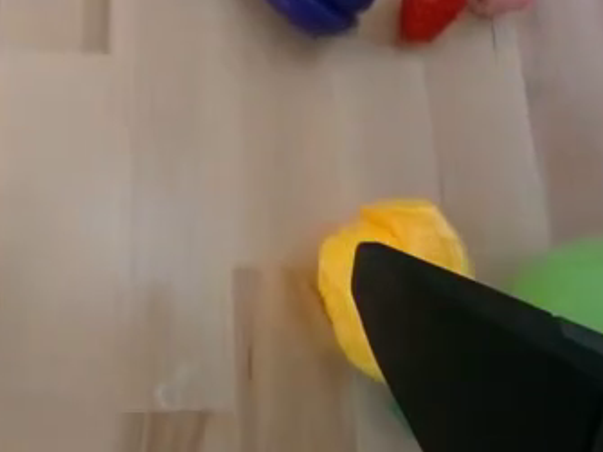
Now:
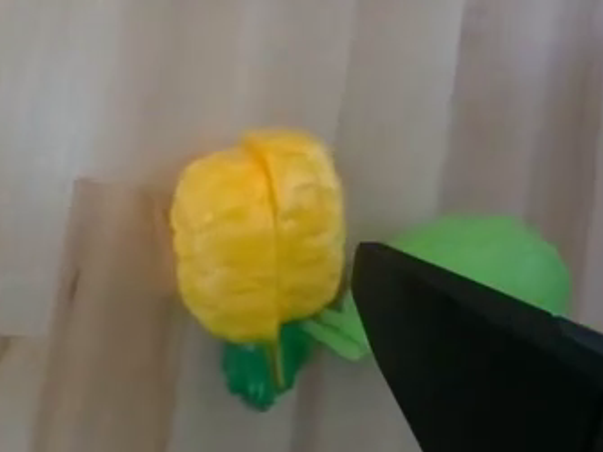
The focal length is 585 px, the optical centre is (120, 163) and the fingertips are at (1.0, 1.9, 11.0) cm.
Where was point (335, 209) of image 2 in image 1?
[458, 253]
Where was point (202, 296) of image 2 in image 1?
[362, 348]
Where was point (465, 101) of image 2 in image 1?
[549, 142]
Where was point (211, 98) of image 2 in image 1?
[325, 184]
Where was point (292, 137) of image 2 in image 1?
[402, 203]
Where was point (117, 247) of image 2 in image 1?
[277, 321]
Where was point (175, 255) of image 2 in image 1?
[329, 319]
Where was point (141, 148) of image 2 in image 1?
[277, 238]
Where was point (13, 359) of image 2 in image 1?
[212, 432]
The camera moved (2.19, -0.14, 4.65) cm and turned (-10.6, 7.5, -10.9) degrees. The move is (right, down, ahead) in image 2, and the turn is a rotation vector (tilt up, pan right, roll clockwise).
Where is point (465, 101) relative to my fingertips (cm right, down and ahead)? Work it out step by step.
Match in image 1: (549, 142)
Lens distortion: small, but there's too little parallax to triangulate reliably
Depth by eye ≈ 22.0 cm
Right of the camera = (x - centre x) * depth / focal length = (465 - 120) * 22.0 / 585 = 13.0 cm
Down from the camera = (y - centre y) * depth / focal length = (101 - 163) * 22.0 / 585 = -2.3 cm
From the fingertips = (right, down, depth) - fingertips = (13.0, -2.3, 22.0) - (1.0, 1.9, 11.0) = (12.0, -4.2, 11.0) cm
Is that point where the fingertips would close? no
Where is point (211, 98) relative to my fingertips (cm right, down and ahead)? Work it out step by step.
Match in image 1: (325, 184)
Lens distortion: small
Without the rotation = (325, 184) rotated by (10.6, -7.5, 10.9) degrees = (246, 107)
Parallax in x = 246 - 211 = 35 px
Pixels from centre = 246 - 120 = 126 px
Depth = (focal length * move right - pixels from centre * move ahead) / parallax = (585 * 2.19 - 126 * 4.65) / 35 = (1281.15 - 585.9) / 35 = 695.25 / 35 = 19.9 cm
Right of the camera = (x - centre x) * depth / focal length = (211 - 120) * 19.9 / 585 = 3.1 cm
Down from the camera = (y - centre y) * depth / focal length = (98 - 163) * 19.9 / 585 = -2.2 cm
From the fingertips = (right, down, depth) - fingertips = (3.1, -2.2, 19.9) - (1.0, 1.9, 11.0) = (2.1, -4.1, 8.9) cm
Is that point where the fingertips would close? no
